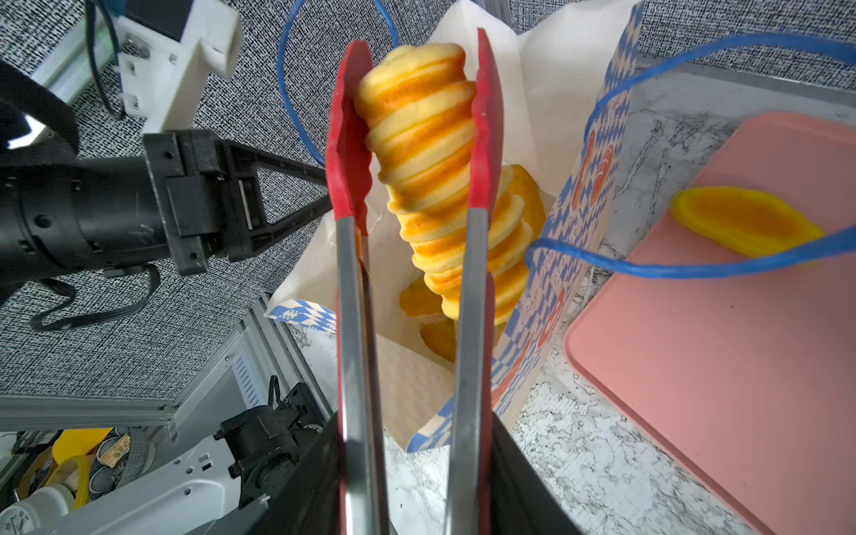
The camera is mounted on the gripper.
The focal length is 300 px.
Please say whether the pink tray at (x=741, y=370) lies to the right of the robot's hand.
Yep.
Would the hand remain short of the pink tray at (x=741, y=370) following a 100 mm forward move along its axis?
Yep.
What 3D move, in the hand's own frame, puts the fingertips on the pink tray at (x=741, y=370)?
325 mm to the right, 139 mm down, 151 mm forward.
